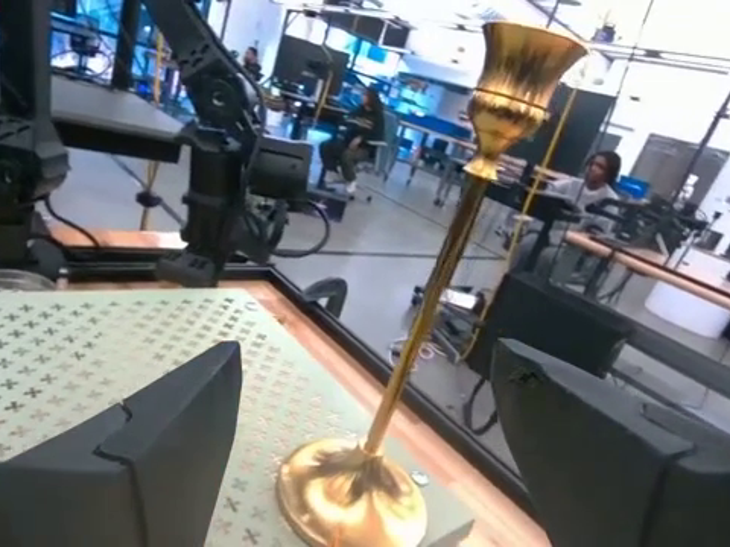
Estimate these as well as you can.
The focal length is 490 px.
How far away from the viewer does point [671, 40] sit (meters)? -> 4.020 meters
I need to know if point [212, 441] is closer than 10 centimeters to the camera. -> Yes
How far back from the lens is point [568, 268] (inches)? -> 111.0 inches
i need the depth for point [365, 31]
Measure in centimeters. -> 485.1 centimeters
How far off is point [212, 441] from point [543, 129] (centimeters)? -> 273.4 centimeters
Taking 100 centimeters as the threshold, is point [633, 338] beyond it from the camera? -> Yes
